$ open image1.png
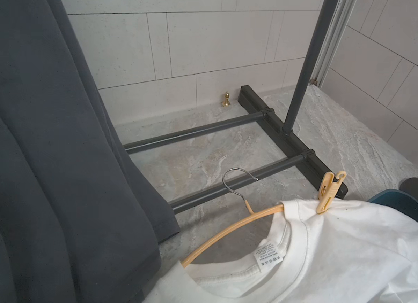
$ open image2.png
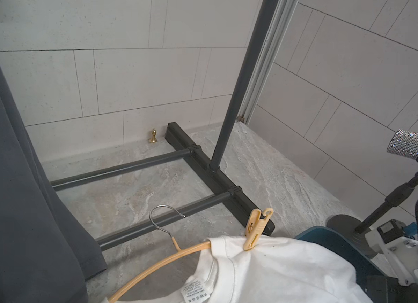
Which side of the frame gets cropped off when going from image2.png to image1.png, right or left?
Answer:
right
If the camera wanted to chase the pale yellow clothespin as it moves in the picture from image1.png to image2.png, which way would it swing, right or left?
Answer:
left
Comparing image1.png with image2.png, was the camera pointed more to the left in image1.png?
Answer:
yes
